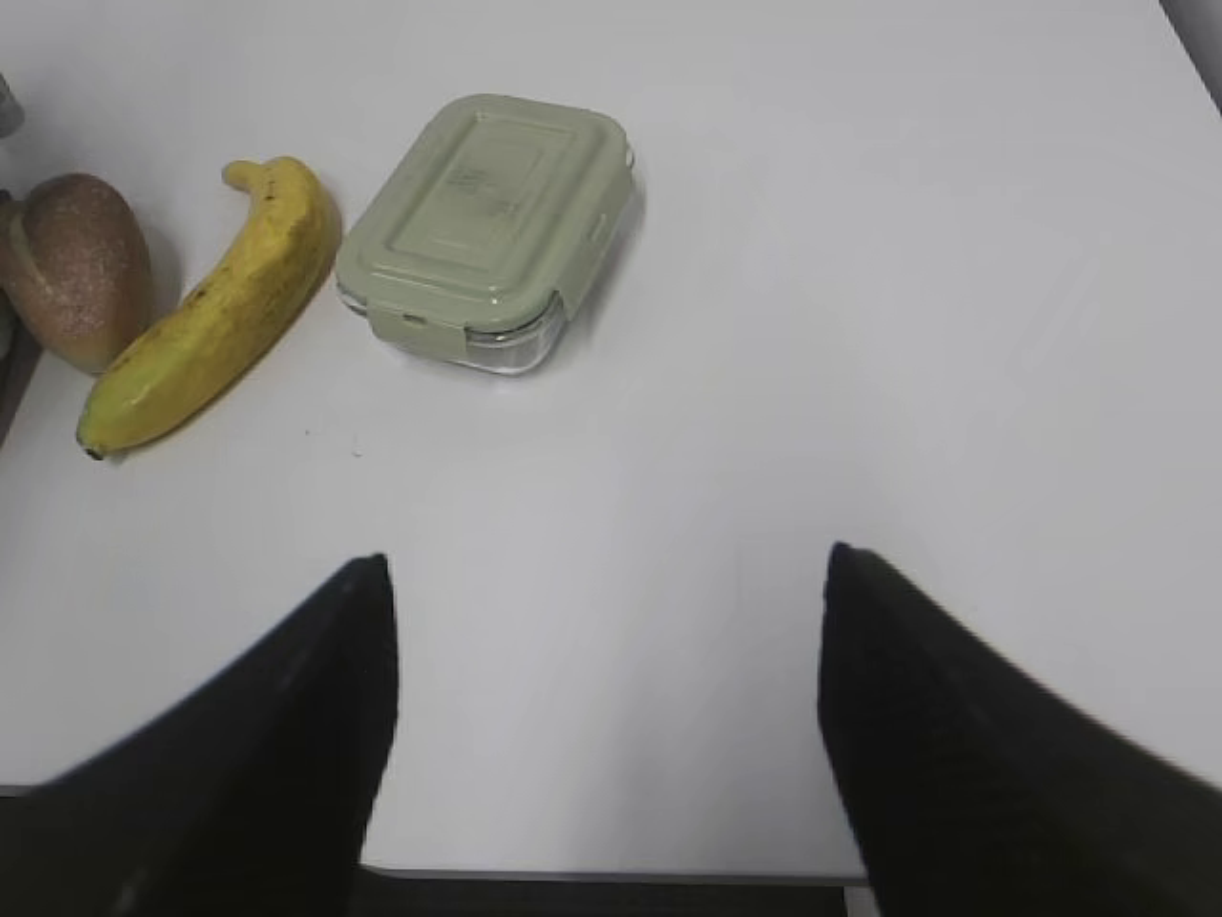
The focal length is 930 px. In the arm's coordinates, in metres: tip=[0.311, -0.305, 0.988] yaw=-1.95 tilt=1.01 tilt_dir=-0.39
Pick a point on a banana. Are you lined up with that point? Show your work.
Banana: at (188, 358)
Spot straight below the gripper: (588, 874)
Error right in the picture ≈ -0.164 m
Error up in the picture ≈ 0.194 m
Picture right, in the arm's axes = (cos(yaw), sin(yaw)) = (cos(-1.95), sin(-1.95)) = (-0.370, -0.929)
Picture up, in the arm's axes = (-sin(yaw), cos(yaw)) = (0.929, -0.370)
Move = error right · picture right + error up · picture up = -0.164 · (-0.370, -0.929) + 0.194 · (0.929, -0.370) = (0.241, 0.081) m
Goal = tip + move = (0.311, -0.305) + (0.241, 0.081) = (0.552, -0.224) m
Distance to move = √(0.241² + 0.081²) = 0.254 m
Lined up (within 0.02 m)? 0.254 ≥ 0.02, so no
